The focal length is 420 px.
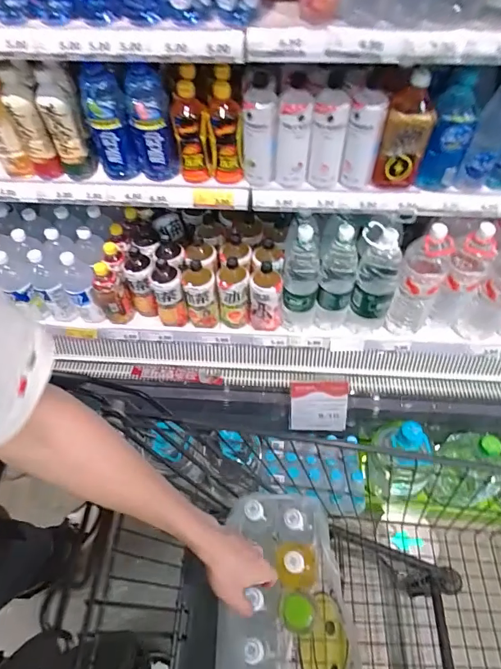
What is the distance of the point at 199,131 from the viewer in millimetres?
811

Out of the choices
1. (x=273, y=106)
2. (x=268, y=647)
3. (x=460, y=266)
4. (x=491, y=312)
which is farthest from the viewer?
(x=491, y=312)

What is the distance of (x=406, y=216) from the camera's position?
0.94 meters

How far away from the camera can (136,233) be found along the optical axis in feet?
3.70

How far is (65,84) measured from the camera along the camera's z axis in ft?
2.61

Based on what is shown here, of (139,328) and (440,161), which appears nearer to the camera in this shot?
(440,161)

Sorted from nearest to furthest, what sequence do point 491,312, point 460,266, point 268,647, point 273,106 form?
1. point 268,647
2. point 273,106
3. point 460,266
4. point 491,312

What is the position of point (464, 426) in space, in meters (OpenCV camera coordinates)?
(0.585, 0.251, 1.144)

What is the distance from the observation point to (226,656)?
60.2cm

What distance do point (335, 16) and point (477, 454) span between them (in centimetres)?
96.0

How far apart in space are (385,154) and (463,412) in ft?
2.17

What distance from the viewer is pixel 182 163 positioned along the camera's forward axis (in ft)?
2.90

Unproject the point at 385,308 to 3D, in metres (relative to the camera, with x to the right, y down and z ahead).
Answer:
(0.336, -0.065, 1.046)

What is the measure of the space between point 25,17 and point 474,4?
0.70 meters

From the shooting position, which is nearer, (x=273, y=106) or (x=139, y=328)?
(x=273, y=106)

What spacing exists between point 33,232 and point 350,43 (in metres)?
0.93

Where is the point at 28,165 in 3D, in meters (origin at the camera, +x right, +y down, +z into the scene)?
(-0.474, -0.361, 0.896)

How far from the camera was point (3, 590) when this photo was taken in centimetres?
57.2

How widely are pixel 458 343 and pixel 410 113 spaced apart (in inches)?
23.84

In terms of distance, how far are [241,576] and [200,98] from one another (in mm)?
788

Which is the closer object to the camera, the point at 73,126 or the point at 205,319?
the point at 73,126

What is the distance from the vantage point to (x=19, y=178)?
0.92 meters

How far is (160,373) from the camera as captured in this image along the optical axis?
1.08 metres
